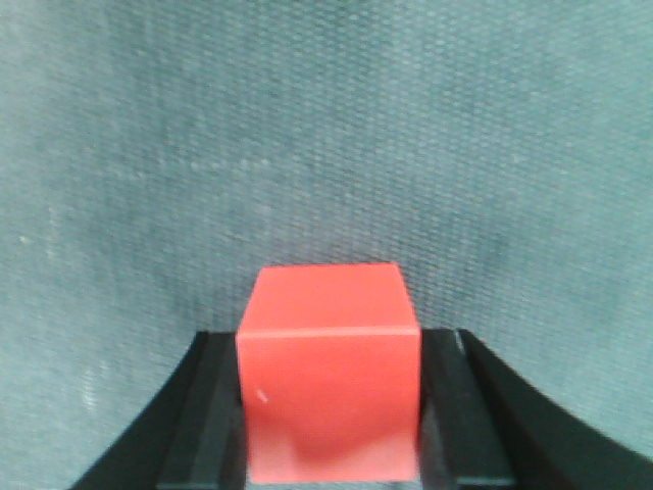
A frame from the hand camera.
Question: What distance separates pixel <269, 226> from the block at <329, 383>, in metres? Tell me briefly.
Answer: roughly 0.040 m

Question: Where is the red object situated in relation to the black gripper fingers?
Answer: Between the gripper fingers

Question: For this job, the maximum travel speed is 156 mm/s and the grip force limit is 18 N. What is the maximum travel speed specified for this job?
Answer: 156 mm/s

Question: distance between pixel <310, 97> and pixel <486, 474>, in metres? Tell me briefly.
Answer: Close to 0.078 m.

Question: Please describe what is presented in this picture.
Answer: A glossy red block is positioned between two black gripper fingers above a worn, woven green-grey fabric surface.

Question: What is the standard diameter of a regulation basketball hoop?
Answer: A regulation basketball hoop has an inner diameter of 18 inches, or about 46 centimetres.

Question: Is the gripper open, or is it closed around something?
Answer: Closed around a red block

